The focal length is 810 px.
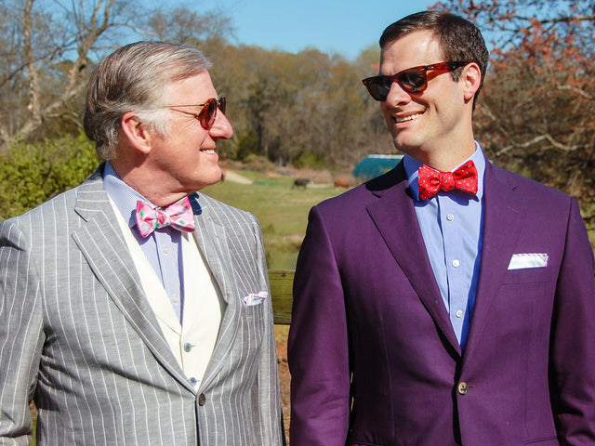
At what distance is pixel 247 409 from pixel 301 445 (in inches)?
8.5

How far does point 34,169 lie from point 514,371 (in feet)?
34.6

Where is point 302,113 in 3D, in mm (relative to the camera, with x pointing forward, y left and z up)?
(74863, -484, 10094)

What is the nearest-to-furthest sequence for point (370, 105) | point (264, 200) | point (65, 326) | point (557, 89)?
1. point (65, 326)
2. point (557, 89)
3. point (264, 200)
4. point (370, 105)

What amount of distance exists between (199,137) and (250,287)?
1.39 ft

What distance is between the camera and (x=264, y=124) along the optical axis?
73.8 m

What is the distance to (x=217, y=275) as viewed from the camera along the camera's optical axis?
2.08 m

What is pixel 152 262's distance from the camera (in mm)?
2083

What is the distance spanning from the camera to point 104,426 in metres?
1.90

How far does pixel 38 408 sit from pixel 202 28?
609 inches

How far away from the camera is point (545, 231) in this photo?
203 centimetres

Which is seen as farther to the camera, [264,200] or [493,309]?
[264,200]

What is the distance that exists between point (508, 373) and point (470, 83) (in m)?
0.79

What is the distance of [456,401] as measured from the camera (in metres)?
1.89

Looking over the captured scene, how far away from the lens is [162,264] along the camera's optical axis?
208 centimetres

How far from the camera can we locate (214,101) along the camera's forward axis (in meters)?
2.13

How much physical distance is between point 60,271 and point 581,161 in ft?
32.4

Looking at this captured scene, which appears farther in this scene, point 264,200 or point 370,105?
point 370,105

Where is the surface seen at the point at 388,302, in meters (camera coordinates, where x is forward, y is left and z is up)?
(1.96, -0.22, -0.19)

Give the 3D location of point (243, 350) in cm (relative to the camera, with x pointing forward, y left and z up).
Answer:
(206, 14, -33)

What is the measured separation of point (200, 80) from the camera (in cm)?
213

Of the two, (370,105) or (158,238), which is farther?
(370,105)

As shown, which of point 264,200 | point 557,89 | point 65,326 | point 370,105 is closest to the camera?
point 65,326
